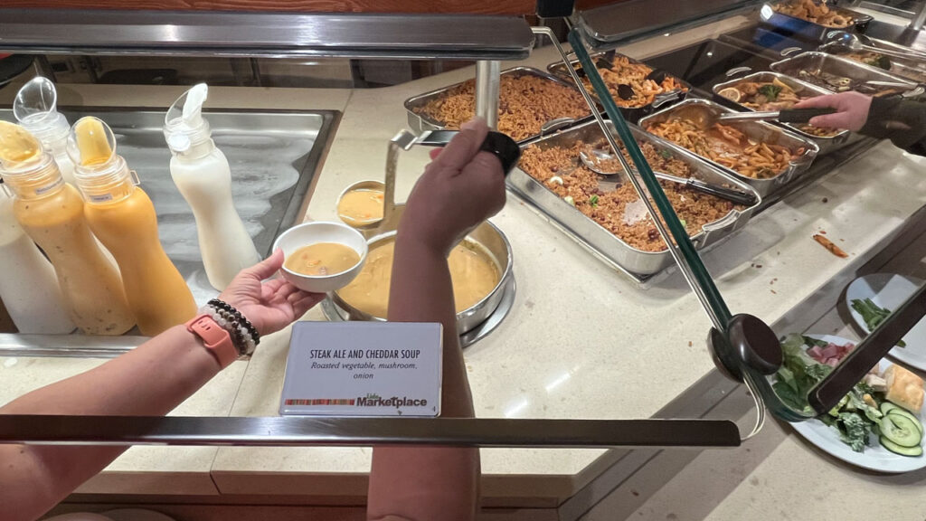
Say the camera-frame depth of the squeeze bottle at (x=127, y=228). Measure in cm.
81.5

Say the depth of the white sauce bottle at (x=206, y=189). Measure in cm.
90.4

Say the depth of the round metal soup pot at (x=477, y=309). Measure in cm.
86.1

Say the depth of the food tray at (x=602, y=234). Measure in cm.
110.6

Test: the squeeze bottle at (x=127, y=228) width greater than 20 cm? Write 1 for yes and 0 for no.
0

